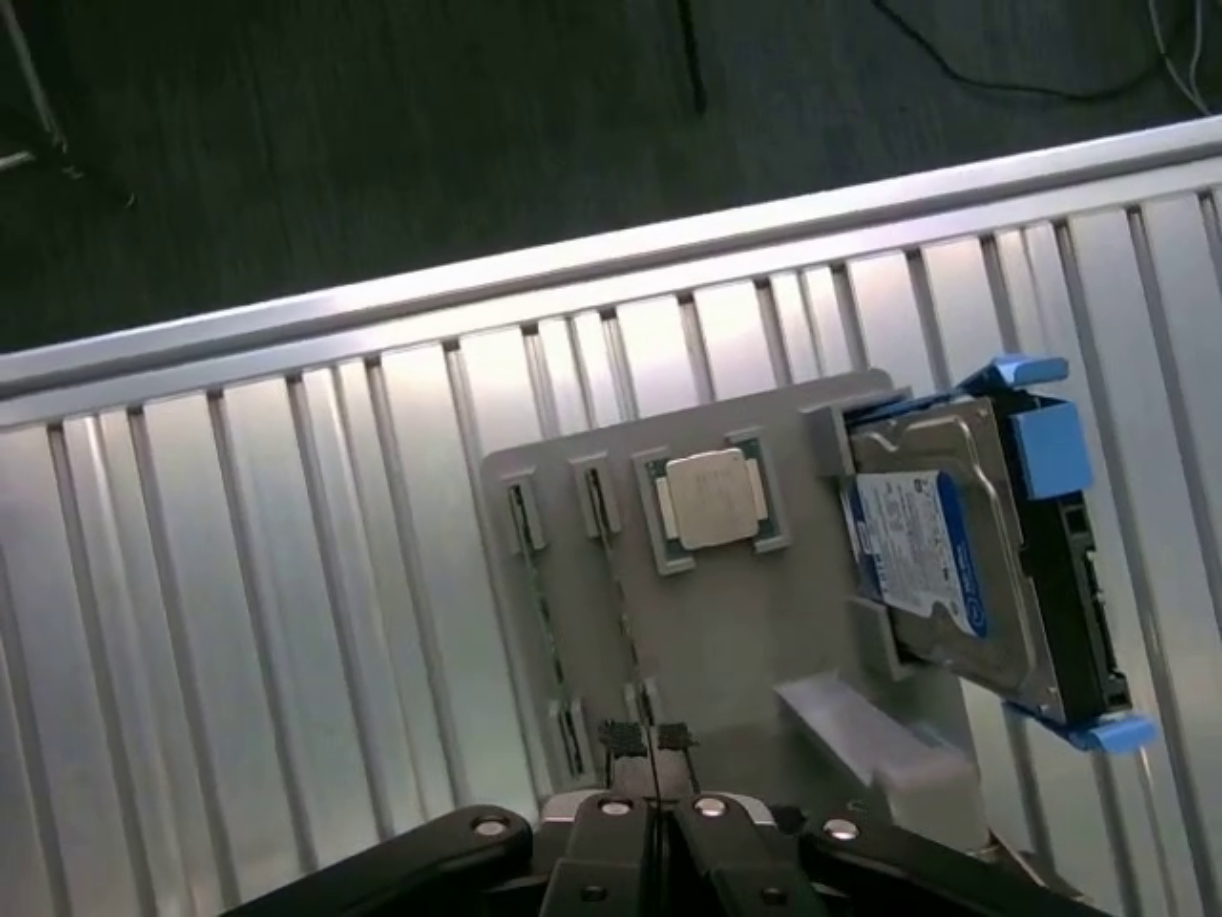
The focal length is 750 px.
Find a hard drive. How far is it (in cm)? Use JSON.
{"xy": [974, 545], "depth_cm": 24.7}
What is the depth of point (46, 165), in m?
1.064
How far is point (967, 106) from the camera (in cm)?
128.3
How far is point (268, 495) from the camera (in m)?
0.370
